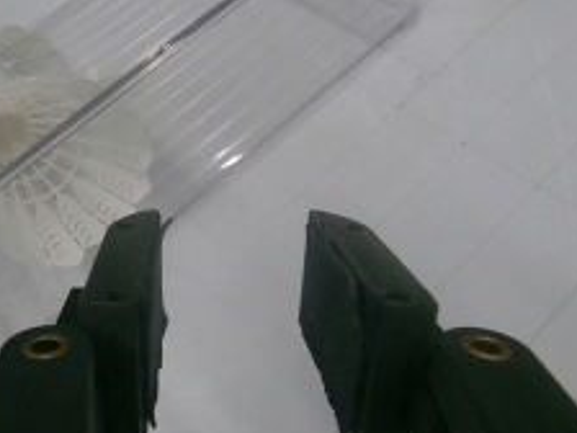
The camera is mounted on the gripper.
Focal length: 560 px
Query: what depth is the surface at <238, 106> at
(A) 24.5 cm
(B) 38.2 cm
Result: (A)
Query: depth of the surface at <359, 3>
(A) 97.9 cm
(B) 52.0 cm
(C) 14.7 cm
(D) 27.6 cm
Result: (D)
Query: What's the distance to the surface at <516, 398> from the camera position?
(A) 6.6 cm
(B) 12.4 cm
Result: (A)
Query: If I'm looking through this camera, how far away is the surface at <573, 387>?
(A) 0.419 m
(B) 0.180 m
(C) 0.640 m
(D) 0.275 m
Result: (B)
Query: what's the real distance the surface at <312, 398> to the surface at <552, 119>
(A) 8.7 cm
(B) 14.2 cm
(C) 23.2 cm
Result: (B)
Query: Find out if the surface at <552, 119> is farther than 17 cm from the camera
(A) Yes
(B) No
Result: (A)
